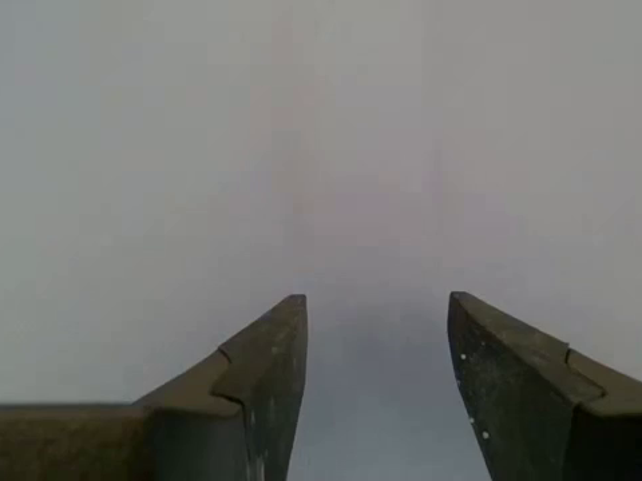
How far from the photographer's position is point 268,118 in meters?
0.13

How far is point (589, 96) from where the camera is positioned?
5.16 inches

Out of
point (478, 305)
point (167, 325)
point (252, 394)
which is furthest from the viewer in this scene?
point (167, 325)

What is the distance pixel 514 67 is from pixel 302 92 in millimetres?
67

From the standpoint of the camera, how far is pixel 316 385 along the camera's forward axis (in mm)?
112

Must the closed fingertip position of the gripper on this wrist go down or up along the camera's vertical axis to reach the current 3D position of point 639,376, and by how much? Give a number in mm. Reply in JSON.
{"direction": "down", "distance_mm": 19}

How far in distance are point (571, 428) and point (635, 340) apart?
7.8 centimetres

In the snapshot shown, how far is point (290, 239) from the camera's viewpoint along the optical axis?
11.9cm

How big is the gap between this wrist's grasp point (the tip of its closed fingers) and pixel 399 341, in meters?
0.01

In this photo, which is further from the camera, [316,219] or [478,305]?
[316,219]

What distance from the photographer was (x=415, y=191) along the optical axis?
0.12m

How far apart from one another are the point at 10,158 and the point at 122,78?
0.04m

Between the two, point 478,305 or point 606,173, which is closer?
point 478,305

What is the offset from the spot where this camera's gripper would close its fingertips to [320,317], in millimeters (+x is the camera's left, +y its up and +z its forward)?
(14, -2, 6)

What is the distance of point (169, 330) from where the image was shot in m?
0.12

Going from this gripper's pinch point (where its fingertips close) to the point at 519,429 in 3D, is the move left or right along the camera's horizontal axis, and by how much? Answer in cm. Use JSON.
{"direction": "right", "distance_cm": 2.0}

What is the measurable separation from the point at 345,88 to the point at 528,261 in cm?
7.3

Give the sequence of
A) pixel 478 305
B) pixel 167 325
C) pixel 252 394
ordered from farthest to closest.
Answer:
pixel 167 325, pixel 478 305, pixel 252 394

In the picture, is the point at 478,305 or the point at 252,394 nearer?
the point at 252,394

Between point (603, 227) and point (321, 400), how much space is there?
0.09 metres

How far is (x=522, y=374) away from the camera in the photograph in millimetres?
72

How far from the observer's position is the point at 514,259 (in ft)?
0.39

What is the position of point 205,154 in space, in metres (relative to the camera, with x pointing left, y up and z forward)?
(0.033, 0.025, 0.125)

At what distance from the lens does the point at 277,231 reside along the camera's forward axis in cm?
11.9

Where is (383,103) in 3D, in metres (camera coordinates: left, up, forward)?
(-0.018, 0.040, 0.127)

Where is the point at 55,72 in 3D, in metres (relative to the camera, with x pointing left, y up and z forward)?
(0.081, 0.051, 0.134)

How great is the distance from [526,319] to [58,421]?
0.11m
